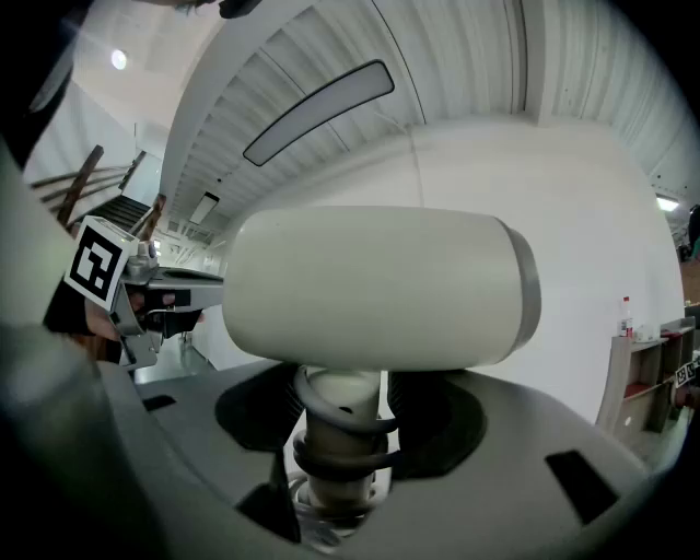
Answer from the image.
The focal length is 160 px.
Pixel [434, 315] and pixel [214, 193]: which one is nearer to the camera? Tell me briefly. Answer: Between pixel [434, 315] and pixel [214, 193], the lens is nearest to pixel [434, 315].
Would you say pixel [499, 256] sits under 4 in away from the camera? Yes or no? Answer: Yes
Using depth, how far is pixel [391, 131] from pixel [434, 315]? Tell me briefly. Answer: The distance from pixel [391, 131] to pixel [434, 315] is 62.8 in.
In three-dimensional space, how far apart are pixel [451, 146] and pixel [378, 279]? Tell me briefly. Answer: The real-world distance between pixel [451, 146] and pixel [378, 279] is approximately 50.2 in.
Depth to pixel [300, 238], please. Tell me briefly. Answer: The range from the camera to pixel [300, 238] is 2.2 in.
Is pixel [391, 131] more than 90 in from where the picture was taken? Yes or no? Answer: No
depth of pixel [378, 279]
Tell me briefly. Answer: From the lens, pixel [378, 279] is about 2.0 in away.
